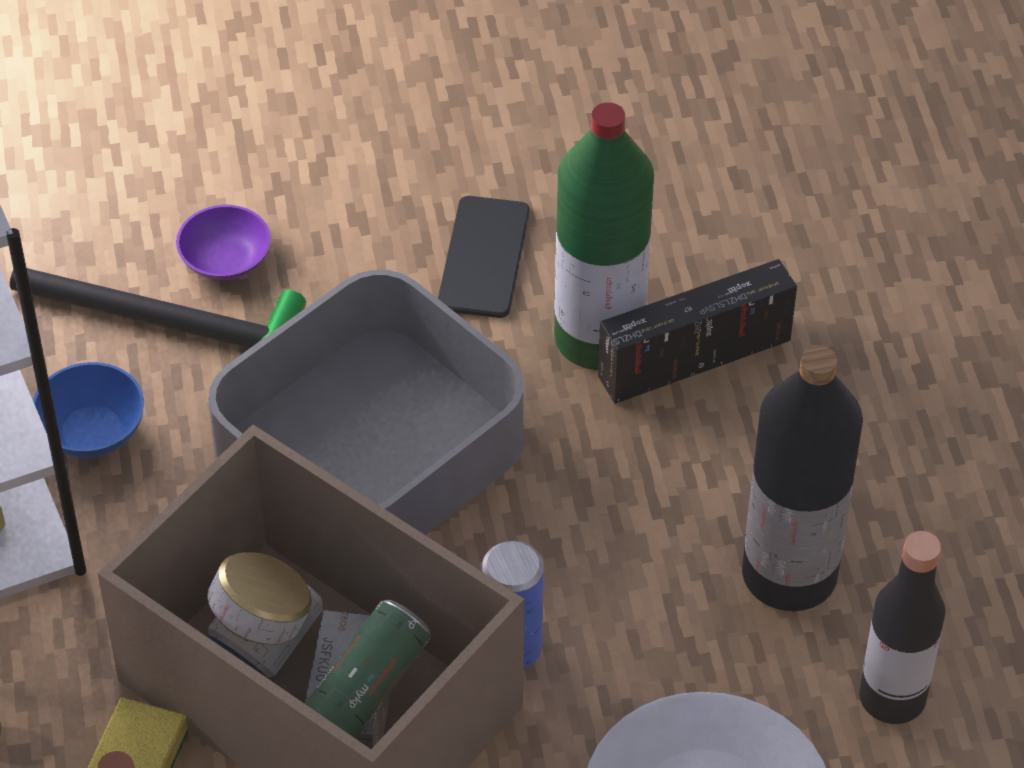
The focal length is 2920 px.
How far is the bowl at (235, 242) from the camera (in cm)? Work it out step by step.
True size ≈ 9.2 cm
Endpoints: (176, 242), (269, 242)
Size in pixels = 269 - 176 = 93 px
Depth = focal length · true size / size in pixels = 2920 · 9.2 / 93 = 288.9 cm
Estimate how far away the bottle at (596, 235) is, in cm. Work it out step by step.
True size ≈ 8.7 cm
Endpoints: (556, 234), (650, 237)
Size in pixels = √((650 - 556)² + (237 - 234)²) = 94 px
Depth = focal length · true size / size in pixels = 2920 · 8.7 / 94 = 270.3 cm
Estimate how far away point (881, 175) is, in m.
2.97
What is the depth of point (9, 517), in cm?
268.8
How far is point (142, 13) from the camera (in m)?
3.11
